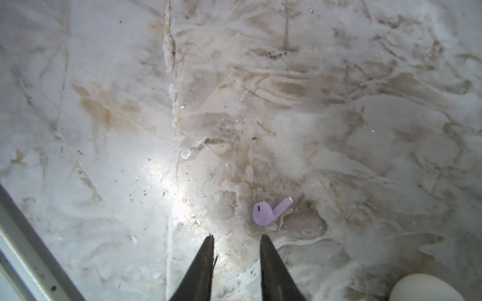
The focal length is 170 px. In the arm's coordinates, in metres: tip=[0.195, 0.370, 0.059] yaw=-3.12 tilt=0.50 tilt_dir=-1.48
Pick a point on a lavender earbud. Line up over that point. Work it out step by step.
Lavender earbud: pixel (265, 214)
Going straight down, the gripper lands at: (237, 217)
Offset right in the image ≈ 0.022 m
Offset up in the image ≈ 0.003 m
Image right, in the arm's axes = (cos(yaw), sin(yaw)) = (cos(-3.12), sin(-3.12)) = (-1.000, -0.022)
Image up, in the arm's axes = (-sin(yaw), cos(yaw)) = (0.022, -1.000)
Move = offset right × image right + offset up × image up = 0.022 × (-1.000, -0.022) + 0.003 × (0.022, -1.000) = (-0.022, -0.003) m
Target = tip + move = (0.195, 0.370) + (-0.022, -0.003) = (0.173, 0.367) m
Distance to move = √((-0.022)² + (-0.003)²) = 0.022 m
Lined up before the move (within 0.02 m)? 0.022 ≥ 0.02, so no
